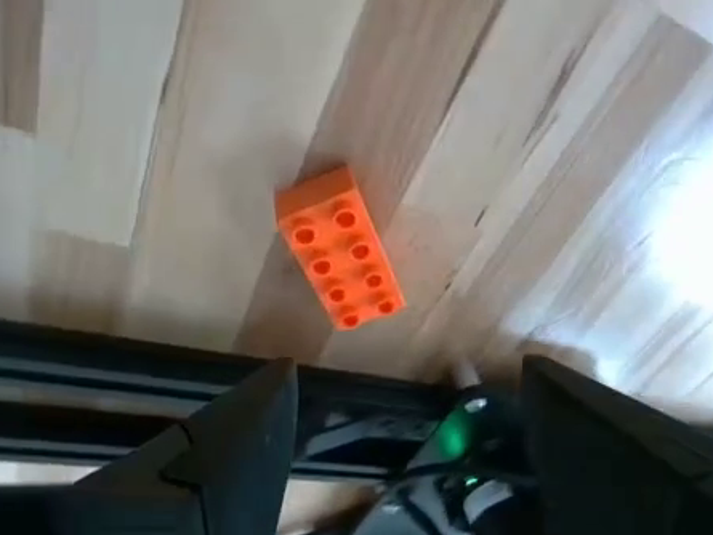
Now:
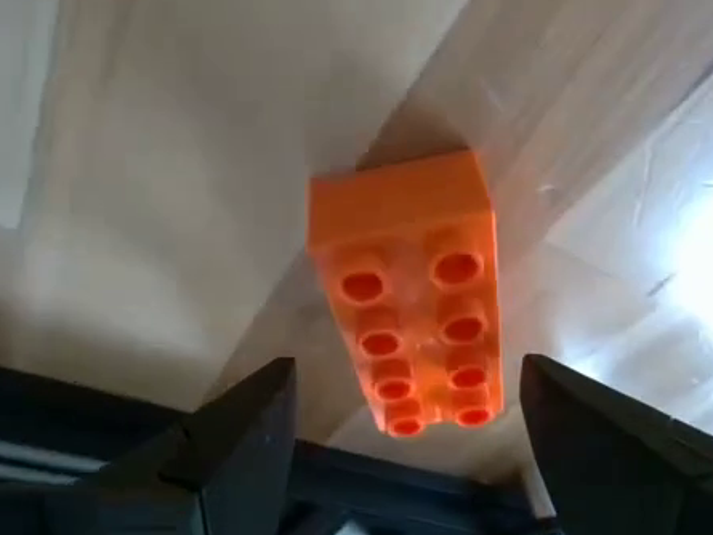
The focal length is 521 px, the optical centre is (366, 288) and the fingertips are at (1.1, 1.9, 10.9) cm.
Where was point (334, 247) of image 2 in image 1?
[288, 220]
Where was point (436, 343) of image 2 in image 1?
[350, 262]
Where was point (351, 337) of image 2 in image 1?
[307, 266]
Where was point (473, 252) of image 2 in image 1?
[354, 209]
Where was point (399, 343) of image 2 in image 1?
[332, 265]
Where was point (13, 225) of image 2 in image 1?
[127, 243]
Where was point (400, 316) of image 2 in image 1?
[327, 249]
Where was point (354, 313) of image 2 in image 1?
[304, 251]
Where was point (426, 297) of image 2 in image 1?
[337, 237]
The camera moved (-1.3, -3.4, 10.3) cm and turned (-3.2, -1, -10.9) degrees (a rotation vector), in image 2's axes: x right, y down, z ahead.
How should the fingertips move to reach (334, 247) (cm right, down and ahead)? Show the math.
Same point in image 1: (288, 220)
Lens distortion: small
Corrected for the turn = (288, 220) rotated by (3.2, 1, 10.9) degrees = (314, 178)
Parallax in y = 178 - 247 = -69 px
Pixels from centre = 178 - 288 = -110 px
Depth = (focal length * move down - pixels from centre * move ahead) / parallax = (521 * (-3.4) - (-110) * 10.3) / (-69) = (-1771.4 - (-1133)) / (-69) = -638.4 / (-69) = 9.3 cm
Right of the camera = (x - centre x) * depth / focal length = (334 - 366) * 9.3 / 521 = -0.6 cm
Down from the camera = (y - centre y) * depth / focal length = (247 - 288) * 9.3 / 521 = -0.7 cm
Offset = (right, down, depth) - fingertips = (-0.6, -0.7, 9.3) - (1.1, 1.9, 10.9) = (-1.7, -2.6, -1.6) cm
Between the fingers? no
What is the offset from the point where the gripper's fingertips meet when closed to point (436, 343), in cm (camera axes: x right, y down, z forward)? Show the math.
Same point in image 1: (350, 262)
Lens distortion: small
Corrected for the turn = (350, 262) rotated by (3.2, 1, 10.9) degrees = (367, 231)
Parallax in y = 231 - 343 = -112 px
Pixels from centre = 231 - 288 = -57 px
Depth = (focal length * move down - pixels from centre * move ahead) / parallax = (521 * (-3.4) - (-57) * 10.3) / (-112) = (-1771.4 - (-587.1)) / (-112) = -1184.3 / (-112) = 10.6 cm
Right of the camera = (x - centre x) * depth / focal length = (436 - 366) * 10.6 / 521 = 1.4 cm
Down from the camera = (y - centre y) * depth / focal length = (343 - 288) * 10.6 / 521 = 1.1 cm
Offset = (right, down, depth) - fingertips = (1.4, 1.1, 10.6) - (1.1, 1.9, 10.9) = (0.3, -0.8, -0.3) cm
Between the fingers? yes
